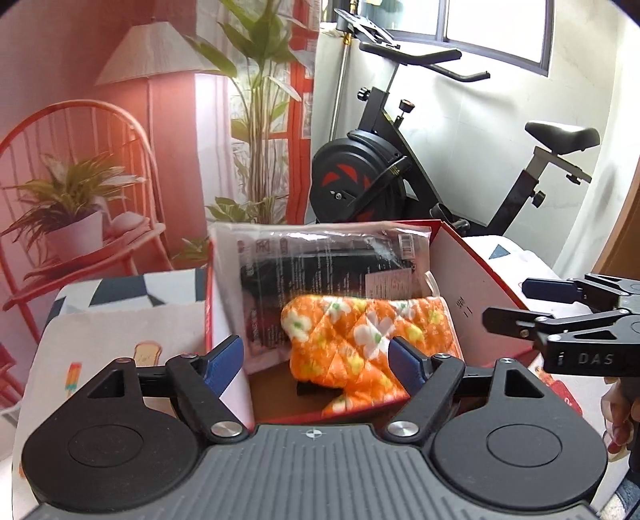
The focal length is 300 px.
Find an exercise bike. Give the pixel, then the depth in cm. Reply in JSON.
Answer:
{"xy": [400, 168], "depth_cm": 97.1}

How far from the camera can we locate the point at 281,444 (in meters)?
0.055

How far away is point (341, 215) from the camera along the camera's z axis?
4.091ft

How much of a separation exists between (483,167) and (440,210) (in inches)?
18.46

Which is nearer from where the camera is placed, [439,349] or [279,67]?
[439,349]

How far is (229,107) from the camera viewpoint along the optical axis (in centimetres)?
62.7

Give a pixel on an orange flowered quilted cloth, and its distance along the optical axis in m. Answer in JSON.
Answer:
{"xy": [372, 332], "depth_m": 0.271}

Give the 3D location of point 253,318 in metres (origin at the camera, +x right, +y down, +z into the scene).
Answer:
(-0.062, 0.048, 0.295)

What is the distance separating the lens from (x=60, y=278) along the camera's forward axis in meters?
0.490

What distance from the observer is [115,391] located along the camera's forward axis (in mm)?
78

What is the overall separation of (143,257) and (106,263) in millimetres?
104

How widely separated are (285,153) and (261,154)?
0.300ft

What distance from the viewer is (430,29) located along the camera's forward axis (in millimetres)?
963

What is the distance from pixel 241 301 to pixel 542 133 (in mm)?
882

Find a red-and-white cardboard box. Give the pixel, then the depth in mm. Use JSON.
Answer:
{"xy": [472, 288], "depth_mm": 328}

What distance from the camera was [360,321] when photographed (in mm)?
274

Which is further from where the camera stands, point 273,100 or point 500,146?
point 500,146

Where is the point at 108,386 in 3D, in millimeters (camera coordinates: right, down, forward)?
(-68, 38, 75)

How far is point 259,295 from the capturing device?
11.61 inches

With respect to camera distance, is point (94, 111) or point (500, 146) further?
point (500, 146)

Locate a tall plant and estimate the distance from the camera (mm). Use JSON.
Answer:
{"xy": [260, 120], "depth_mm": 711}
